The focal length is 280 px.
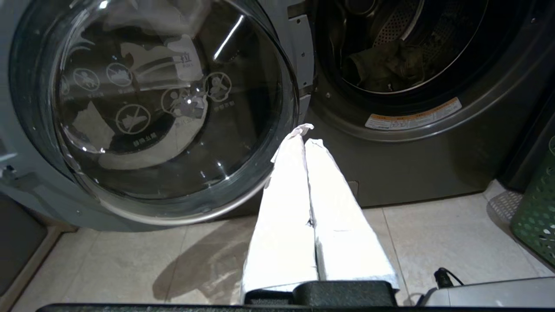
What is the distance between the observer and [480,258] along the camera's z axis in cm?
78.7

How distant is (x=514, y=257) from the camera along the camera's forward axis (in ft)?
2.553

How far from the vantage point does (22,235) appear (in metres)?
0.911

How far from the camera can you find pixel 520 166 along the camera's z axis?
86.1cm

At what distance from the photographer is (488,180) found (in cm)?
89.9

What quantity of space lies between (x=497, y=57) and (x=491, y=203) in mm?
495

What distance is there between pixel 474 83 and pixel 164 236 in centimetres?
104.4

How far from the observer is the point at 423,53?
791 mm

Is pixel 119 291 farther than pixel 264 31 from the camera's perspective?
Yes

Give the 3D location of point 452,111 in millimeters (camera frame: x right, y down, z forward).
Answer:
(464, -129, 740)

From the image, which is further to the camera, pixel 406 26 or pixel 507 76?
pixel 406 26

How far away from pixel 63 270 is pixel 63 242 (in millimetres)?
120

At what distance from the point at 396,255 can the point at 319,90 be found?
535 millimetres

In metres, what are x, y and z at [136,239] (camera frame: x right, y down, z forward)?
(-0.499, 0.281, 0.992)

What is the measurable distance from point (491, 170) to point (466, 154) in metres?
0.136

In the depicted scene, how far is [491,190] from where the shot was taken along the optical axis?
37.23 inches

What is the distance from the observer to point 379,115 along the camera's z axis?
0.753 meters

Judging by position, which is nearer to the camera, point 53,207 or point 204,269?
point 53,207

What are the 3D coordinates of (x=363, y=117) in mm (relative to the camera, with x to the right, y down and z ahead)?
(230, -113, 753)

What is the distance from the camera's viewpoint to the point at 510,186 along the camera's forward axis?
3.021ft

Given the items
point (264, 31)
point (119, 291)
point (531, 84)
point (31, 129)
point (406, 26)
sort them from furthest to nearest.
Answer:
point (406, 26), point (119, 291), point (531, 84), point (264, 31), point (31, 129)

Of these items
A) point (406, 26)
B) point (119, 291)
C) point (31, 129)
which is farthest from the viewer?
point (406, 26)

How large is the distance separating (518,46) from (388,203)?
1.761 ft
